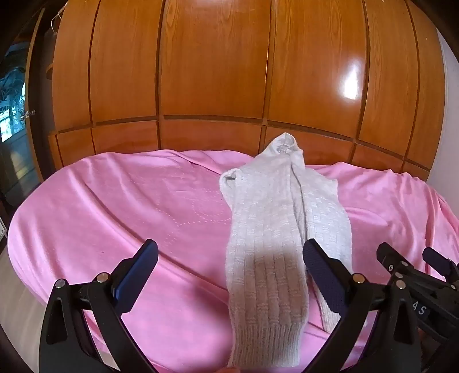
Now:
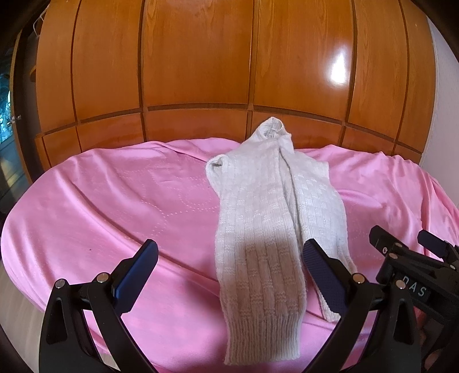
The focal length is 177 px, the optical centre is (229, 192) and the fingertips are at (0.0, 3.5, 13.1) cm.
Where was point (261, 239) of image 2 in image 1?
[270, 253]
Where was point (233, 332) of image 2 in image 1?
[239, 338]
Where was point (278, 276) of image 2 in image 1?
[284, 288]
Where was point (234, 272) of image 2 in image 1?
[243, 282]
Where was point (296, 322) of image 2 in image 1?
[298, 331]
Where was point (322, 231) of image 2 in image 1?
[328, 248]
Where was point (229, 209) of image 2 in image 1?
[241, 222]
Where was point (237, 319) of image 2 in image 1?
[243, 326]
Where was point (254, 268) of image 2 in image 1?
[262, 279]
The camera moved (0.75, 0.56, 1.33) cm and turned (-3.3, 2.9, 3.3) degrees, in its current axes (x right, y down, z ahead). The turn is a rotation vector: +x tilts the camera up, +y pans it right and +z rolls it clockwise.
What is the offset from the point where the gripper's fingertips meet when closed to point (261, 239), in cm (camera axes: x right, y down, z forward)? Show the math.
Same point in image 1: (270, 253)
Lens distortion: small
Without the rotation = (270, 253) rotated by (3.3, -2.9, -3.3) degrees = (263, 239)
Parallax in x = 263 - 261 = 2 px, too small to triangulate
Depth ≈ 22.7 cm
Right of the camera ≈ 4.3 cm
Down from the camera ≈ 6.4 cm
Offset = (right, down, depth) - fingertips = (4.3, 6.4, 22.7) - (0.0, 3.5, 13.1) = (4.3, 2.9, 9.6) cm
Would closing now pinch that exact spot? no
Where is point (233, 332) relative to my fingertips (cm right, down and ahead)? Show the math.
Same point in image 1: (239, 338)
Lens distortion: too large to triangulate
Depth ≈ 15.0 cm
Right of the camera ≈ 0.5 cm
Down from the camera ≈ 15.5 cm
Offset = (right, down, depth) - fingertips = (0.5, 15.5, 15.0) - (0.0, 3.5, 13.1) = (0.5, 12.0, 1.9) cm
Would closing now pinch that exact spot? no
